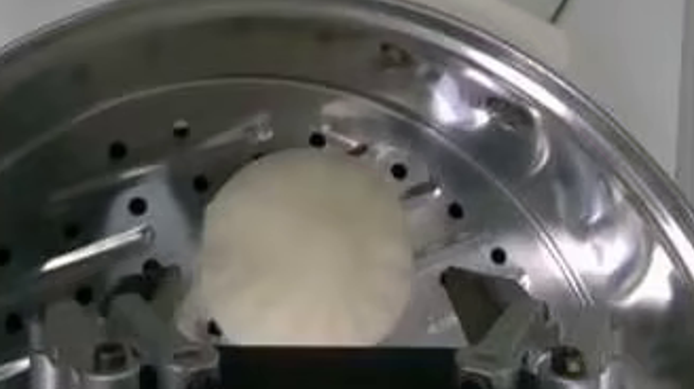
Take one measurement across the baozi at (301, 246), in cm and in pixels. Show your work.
Physical size ≈ 7.1 cm
Edges: (199, 246), (413, 246)
Apparent size = 413 - 199 = 214 px
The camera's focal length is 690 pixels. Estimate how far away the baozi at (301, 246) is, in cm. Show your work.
Distance = focal length * physical size / apparent size = 690 * 7.1 / 214 = 22.9 cm
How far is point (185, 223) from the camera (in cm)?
25.6
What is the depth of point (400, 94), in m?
0.267
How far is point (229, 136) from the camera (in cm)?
26.8
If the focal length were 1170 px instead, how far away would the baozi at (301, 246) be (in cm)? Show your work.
Distance = focal length * physical size / apparent size = 1170 * 7.1 / 214 = 38.8 cm
